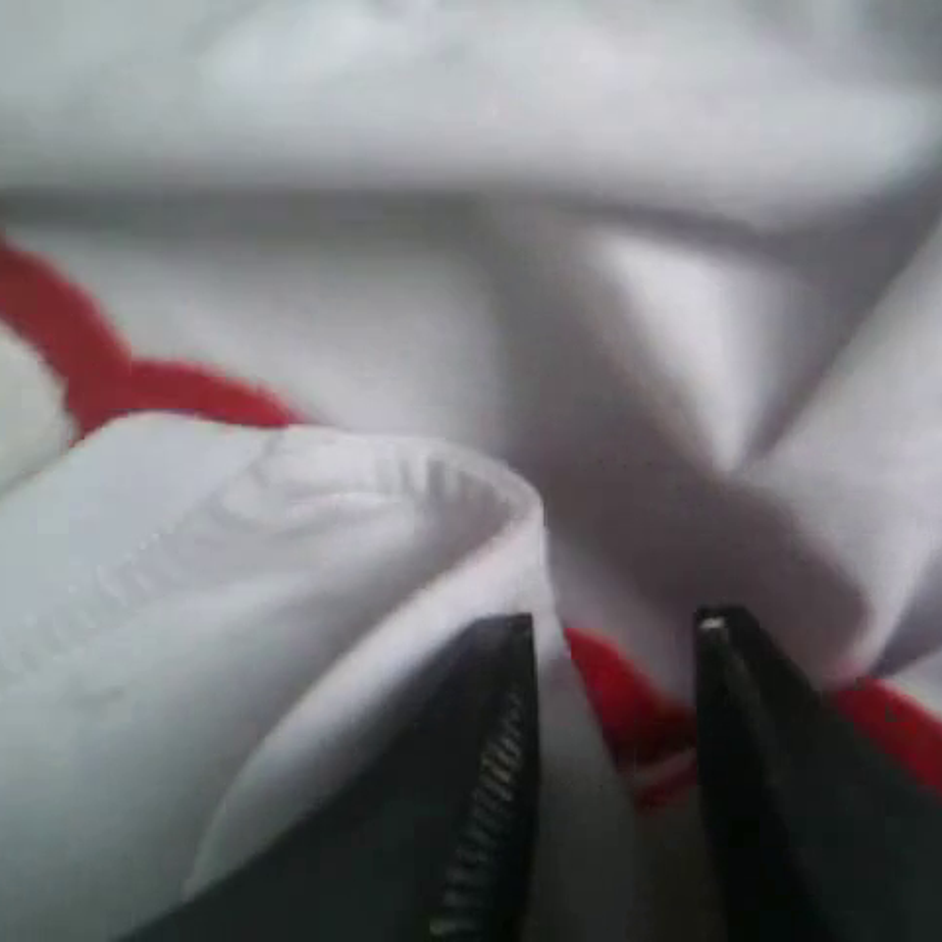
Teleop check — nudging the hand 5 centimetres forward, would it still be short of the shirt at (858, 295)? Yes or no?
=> No.
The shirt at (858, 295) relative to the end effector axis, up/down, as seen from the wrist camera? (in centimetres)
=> Up: 4 centimetres.
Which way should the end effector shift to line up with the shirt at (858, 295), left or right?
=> Right.
